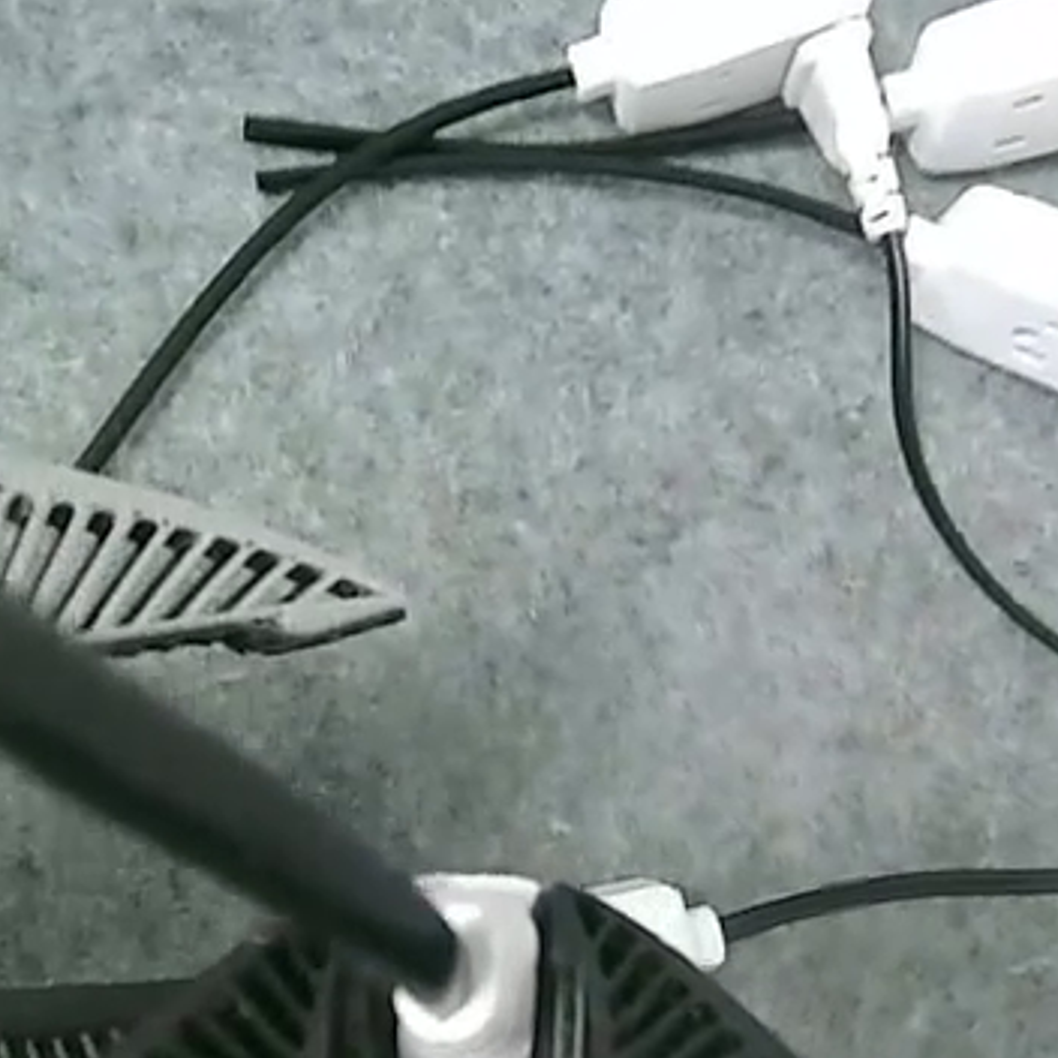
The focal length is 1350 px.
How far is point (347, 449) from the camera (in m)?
0.259
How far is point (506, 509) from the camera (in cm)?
26.5
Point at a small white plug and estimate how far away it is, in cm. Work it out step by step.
Location: (828, 82)
Opposite edges: (820, 33), (856, 207)
Apparent size = sqrt((856 - 820)**2 + (207 - 33)**2) = 178 px
Actual size ~ 3.2 cm
Depth = focal length * actual size / apparent size = 1350 * 3.2 / 178 = 24.3 cm
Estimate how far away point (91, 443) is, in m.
0.249
